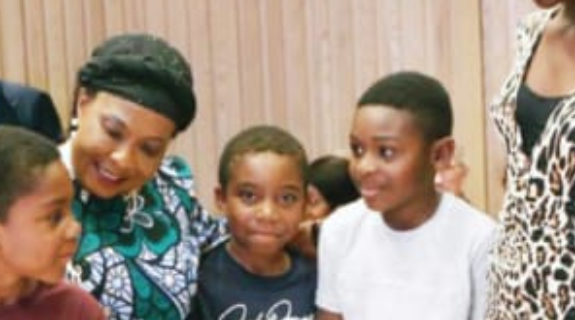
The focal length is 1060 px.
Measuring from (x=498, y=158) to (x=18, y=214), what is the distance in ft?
11.2

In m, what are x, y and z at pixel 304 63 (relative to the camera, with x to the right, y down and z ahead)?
(0.08, -0.44, 4.87)

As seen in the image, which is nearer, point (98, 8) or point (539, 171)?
point (539, 171)

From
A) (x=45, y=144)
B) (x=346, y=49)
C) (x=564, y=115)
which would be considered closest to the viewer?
(x=564, y=115)

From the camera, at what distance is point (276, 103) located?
16.2 ft

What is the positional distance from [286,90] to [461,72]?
84 cm

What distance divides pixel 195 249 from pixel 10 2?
414cm

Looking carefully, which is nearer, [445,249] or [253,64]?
[445,249]

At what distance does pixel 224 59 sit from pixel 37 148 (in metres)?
3.65

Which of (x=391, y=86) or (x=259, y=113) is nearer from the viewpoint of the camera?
(x=391, y=86)

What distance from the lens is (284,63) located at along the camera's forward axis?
4.90 meters

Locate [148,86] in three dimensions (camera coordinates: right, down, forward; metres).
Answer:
(-0.20, -0.11, 1.55)

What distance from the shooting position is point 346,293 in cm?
164

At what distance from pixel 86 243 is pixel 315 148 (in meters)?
3.34

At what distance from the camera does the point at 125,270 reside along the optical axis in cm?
155

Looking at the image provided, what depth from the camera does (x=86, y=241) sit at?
5.07ft

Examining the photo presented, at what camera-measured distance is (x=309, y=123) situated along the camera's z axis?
486 centimetres

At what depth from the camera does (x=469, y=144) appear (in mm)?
4557

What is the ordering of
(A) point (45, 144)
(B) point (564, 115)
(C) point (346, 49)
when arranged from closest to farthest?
(B) point (564, 115) → (A) point (45, 144) → (C) point (346, 49)

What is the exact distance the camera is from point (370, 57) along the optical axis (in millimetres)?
4725

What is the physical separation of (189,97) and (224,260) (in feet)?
0.96

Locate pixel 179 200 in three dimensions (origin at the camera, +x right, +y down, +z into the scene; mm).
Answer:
(-173, 66, 1704)

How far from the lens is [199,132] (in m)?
5.07
